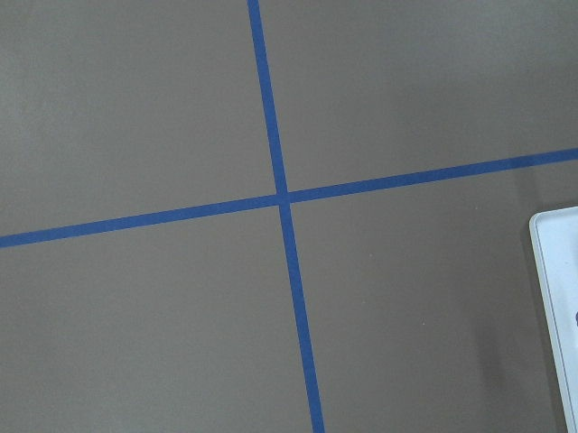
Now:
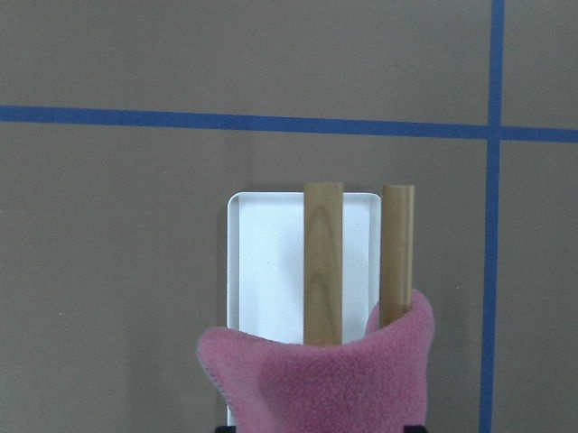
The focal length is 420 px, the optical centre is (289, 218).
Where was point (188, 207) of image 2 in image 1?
[498, 230]
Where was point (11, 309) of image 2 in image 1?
[387, 326]
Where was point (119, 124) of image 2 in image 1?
[438, 179]
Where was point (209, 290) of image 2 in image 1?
[526, 291]
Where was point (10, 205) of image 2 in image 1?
[374, 250]
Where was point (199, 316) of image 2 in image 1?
[522, 312]
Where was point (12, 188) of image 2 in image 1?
[374, 238]
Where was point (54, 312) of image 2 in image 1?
[417, 324]
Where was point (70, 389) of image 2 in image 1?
[438, 381]
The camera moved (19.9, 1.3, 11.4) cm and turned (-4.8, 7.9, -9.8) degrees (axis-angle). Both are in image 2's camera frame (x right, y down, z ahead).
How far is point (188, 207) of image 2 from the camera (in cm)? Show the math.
Same point in image 1: (498, 230)
Lens distortion: small
With the camera's turn undone = (498, 230) rotated by (4.8, -7.9, 9.8) degrees = (428, 224)
Parallax in x = 428 - 188 = 240 px
Pixels from centre = 428 - 289 = 139 px
Depth = (focal length * move right - pixels from centre * move ahead) / parallax = (420 * 19.9 - 139 * 11.4) / 240 = (8358 - 1584.6) / 240 = 6773.4 / 240 = 28.2 cm
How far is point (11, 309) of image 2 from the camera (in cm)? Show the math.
Same point in image 1: (387, 326)
Lens distortion: small
With the camera's turn undone = (387, 326) rotated by (4.8, -7.9, 9.8) degrees = (311, 297)
Parallax in x = 311 - 11 = 300 px
Pixels from centre = 311 - 289 = 22 px
Depth = (focal length * move right - pixels from centre * move ahead) / parallax = (420 * 19.9 - 22 * 11.4) / 300 = (8358 - 250.8) / 300 = 8107.2 / 300 = 27.0 cm
